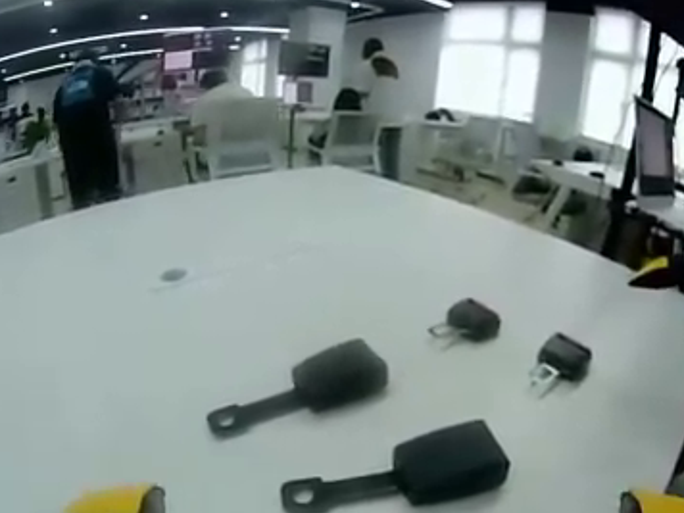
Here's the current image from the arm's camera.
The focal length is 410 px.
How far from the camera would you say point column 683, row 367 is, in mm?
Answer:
351 millimetres
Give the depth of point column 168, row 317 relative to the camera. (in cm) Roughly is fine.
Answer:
44 centimetres
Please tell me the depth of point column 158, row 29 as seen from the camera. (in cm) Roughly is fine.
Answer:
459 centimetres
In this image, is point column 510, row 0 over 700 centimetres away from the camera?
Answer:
no
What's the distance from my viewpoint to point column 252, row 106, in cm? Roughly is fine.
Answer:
212 centimetres
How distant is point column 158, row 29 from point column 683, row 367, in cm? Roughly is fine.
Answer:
615 centimetres
